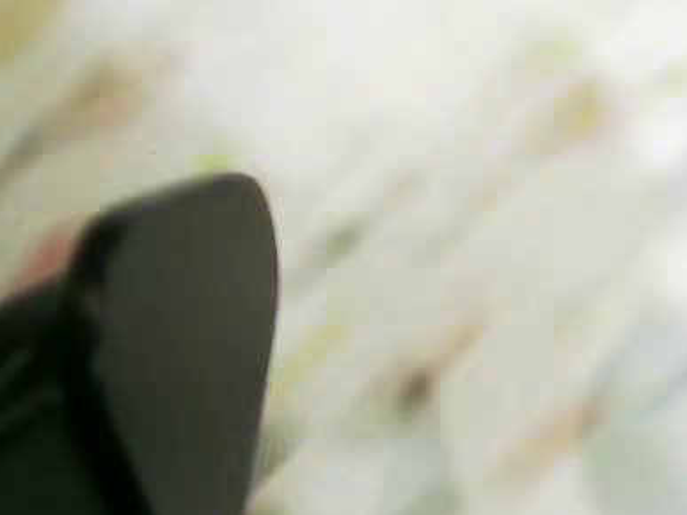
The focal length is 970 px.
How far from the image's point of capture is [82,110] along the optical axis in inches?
7.36

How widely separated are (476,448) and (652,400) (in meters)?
0.030

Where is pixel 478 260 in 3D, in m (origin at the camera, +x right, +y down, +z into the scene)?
(0.023, 0.000, 0.164)

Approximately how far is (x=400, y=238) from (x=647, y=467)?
0.057 meters

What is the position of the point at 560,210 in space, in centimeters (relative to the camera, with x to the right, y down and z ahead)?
(3.7, -0.8, 16.2)

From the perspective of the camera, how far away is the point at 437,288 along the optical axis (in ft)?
0.542

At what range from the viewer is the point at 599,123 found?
0.162m

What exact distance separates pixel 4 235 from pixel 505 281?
0.088 metres

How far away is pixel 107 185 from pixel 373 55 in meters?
0.052

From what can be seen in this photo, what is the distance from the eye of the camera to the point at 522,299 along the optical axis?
0.529ft

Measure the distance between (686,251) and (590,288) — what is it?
1.7cm

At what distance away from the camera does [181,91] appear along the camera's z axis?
0.601ft

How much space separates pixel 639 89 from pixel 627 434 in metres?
0.059

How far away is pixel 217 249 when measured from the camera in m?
0.102

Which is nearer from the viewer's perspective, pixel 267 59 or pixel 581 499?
pixel 581 499

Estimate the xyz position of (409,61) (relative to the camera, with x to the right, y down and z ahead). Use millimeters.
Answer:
(12, -35, 173)

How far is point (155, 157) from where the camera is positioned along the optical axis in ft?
0.598

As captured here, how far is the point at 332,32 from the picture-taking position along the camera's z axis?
17.8 centimetres

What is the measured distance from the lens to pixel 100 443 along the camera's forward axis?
0.276 ft
